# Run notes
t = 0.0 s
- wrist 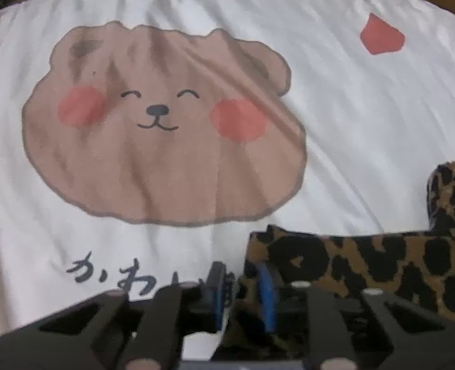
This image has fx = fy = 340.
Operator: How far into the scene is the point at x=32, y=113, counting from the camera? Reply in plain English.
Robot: I'd estimate 20.1 cm.
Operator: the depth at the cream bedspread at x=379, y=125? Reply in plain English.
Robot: 21.9 cm, roughly.
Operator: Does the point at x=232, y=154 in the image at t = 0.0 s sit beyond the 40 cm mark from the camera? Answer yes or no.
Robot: No
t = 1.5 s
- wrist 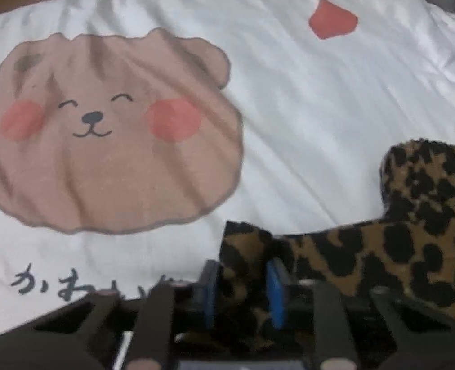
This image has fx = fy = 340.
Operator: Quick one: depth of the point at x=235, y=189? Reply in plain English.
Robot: Approximately 17.4 cm.
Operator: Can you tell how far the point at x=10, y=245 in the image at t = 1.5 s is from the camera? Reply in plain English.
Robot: Roughly 14.9 cm from the viewpoint.
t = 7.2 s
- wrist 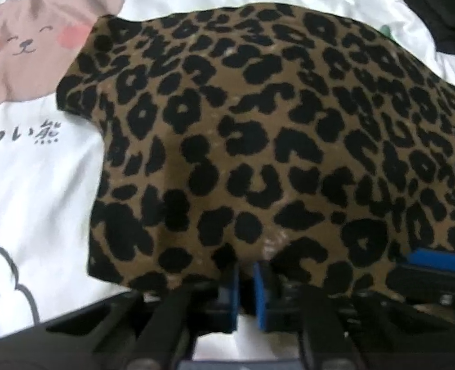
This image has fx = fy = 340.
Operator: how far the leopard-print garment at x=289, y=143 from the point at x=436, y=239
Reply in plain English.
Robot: Around 10.3 cm, point to point.
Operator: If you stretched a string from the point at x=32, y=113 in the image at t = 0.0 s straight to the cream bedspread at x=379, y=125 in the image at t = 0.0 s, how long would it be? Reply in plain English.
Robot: Somewhere around 24.4 cm.
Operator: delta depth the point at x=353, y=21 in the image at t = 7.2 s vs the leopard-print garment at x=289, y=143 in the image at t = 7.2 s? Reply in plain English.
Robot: The point at x=353, y=21 in the image at t = 7.2 s sits 5.6 cm further back.
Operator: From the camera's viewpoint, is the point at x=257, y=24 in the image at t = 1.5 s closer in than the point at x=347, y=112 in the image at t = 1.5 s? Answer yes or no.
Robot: No
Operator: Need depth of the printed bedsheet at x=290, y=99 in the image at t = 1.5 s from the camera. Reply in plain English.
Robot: Estimated at 21.6 cm.
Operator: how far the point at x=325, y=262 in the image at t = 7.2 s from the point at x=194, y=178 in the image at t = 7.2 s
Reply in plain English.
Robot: Somewhere around 6.7 cm.
